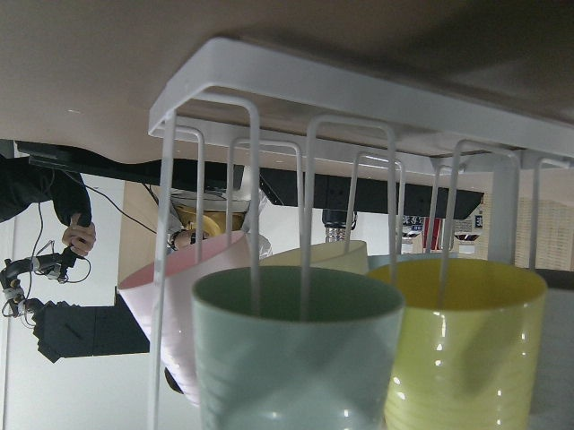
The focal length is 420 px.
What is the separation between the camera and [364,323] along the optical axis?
0.119 metres

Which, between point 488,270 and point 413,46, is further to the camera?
point 488,270

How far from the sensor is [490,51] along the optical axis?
124mm

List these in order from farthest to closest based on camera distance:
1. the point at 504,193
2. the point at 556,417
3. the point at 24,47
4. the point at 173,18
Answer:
the point at 504,193, the point at 556,417, the point at 24,47, the point at 173,18

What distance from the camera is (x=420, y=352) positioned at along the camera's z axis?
15.9 centimetres

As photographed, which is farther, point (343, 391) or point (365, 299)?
point (365, 299)

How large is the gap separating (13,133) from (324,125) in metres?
0.297

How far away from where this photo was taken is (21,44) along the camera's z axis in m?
0.146

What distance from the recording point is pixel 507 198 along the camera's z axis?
0.281 meters

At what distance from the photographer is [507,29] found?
0.109m

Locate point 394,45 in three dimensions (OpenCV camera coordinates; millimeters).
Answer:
(32, -52, 125)

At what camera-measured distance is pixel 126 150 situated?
40.2cm

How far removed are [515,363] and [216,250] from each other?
171mm

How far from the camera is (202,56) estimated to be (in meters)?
0.132

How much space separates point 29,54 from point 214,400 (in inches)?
5.63

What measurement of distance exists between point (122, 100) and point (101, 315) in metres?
0.935

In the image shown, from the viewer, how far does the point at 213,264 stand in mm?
208

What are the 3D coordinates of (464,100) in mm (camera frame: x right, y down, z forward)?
(72, -48, 170)

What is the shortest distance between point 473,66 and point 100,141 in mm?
335

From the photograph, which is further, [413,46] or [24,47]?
[24,47]

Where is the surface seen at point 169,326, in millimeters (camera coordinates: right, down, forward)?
(-59, 54, 208)

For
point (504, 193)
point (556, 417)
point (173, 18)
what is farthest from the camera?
point (504, 193)

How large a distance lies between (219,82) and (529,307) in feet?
0.440
